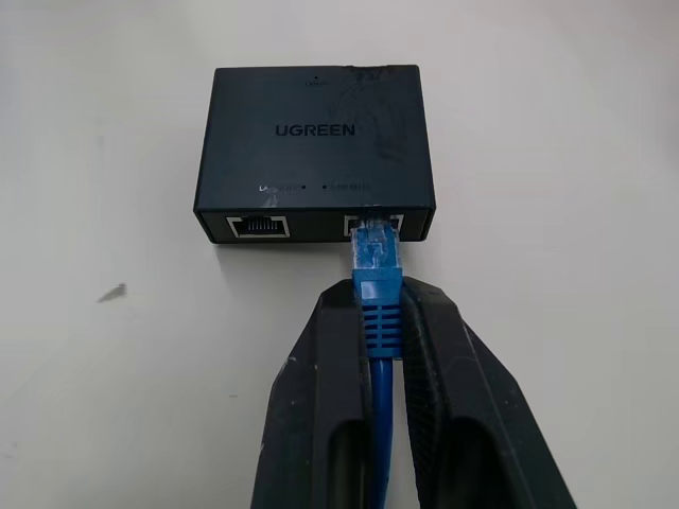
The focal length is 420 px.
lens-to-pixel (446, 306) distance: 3.0 inches
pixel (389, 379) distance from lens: 3.5 inches
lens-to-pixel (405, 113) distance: 4.3 inches
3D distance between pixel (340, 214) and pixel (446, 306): 1.4 inches
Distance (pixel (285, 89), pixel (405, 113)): 1.3 inches
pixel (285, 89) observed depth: 4.3 inches
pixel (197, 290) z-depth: 4.5 inches
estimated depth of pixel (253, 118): 4.2 inches
